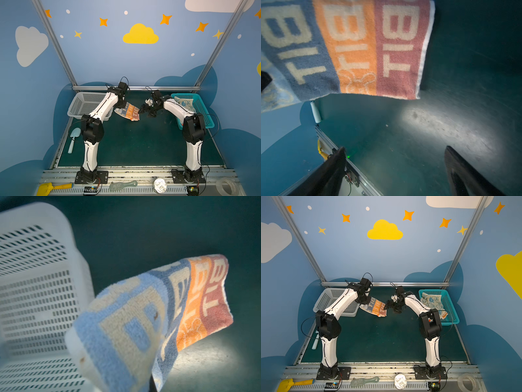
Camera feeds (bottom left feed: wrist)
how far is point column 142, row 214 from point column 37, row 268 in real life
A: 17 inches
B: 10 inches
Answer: B: 10 inches
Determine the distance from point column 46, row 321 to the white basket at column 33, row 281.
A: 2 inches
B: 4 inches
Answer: B: 4 inches
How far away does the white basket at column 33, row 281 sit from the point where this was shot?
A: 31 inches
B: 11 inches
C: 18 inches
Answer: B: 11 inches
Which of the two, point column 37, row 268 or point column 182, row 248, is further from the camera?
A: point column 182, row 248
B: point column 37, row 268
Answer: B: point column 37, row 268
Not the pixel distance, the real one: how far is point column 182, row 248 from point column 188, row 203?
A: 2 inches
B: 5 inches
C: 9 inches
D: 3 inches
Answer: D: 3 inches
